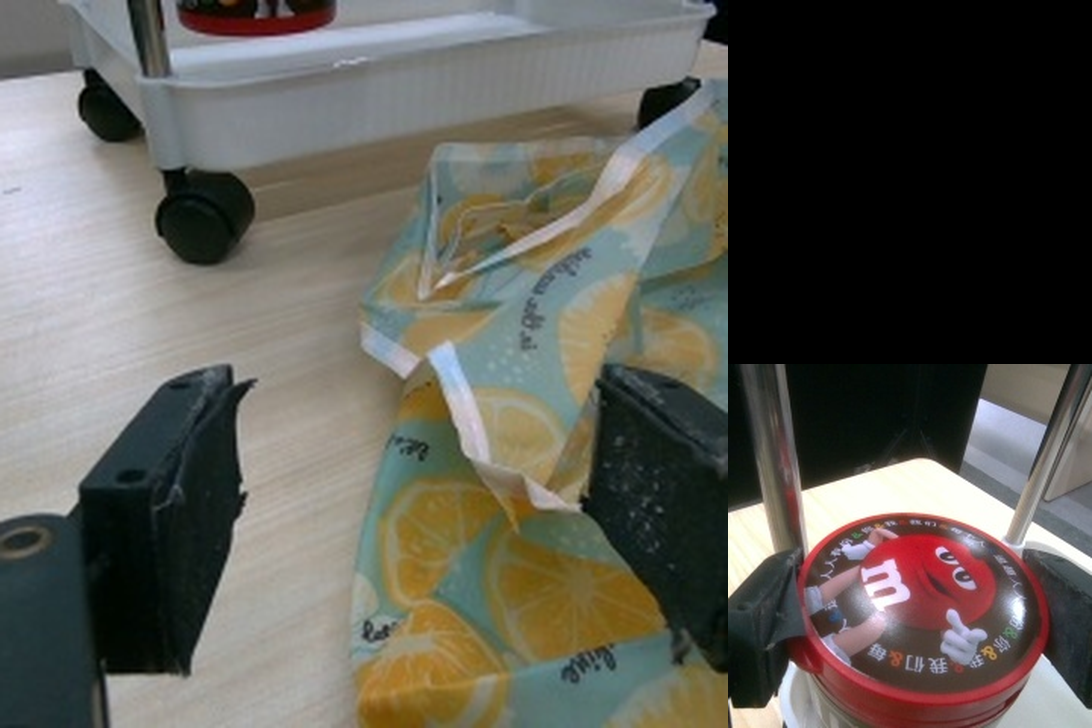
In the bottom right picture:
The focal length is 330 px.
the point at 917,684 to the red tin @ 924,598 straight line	0.8 inches.
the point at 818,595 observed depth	3.1 inches.
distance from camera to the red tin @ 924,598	3.2 inches.
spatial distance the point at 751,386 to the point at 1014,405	55.7 inches.
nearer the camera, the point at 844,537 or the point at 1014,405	The point at 844,537.
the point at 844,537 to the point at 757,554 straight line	9.8 inches.
